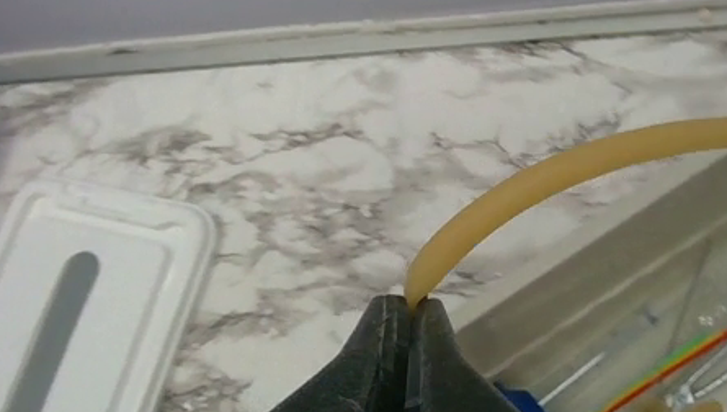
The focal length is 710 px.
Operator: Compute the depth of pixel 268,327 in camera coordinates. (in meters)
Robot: 0.565 m.
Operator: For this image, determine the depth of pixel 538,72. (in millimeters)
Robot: 569 mm.
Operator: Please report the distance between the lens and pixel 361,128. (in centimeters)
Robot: 60.3 cm.
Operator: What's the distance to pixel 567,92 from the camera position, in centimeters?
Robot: 55.5 cm.
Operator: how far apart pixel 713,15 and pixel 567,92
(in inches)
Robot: 5.1 in.
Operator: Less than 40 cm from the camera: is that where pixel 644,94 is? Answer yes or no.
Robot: No.
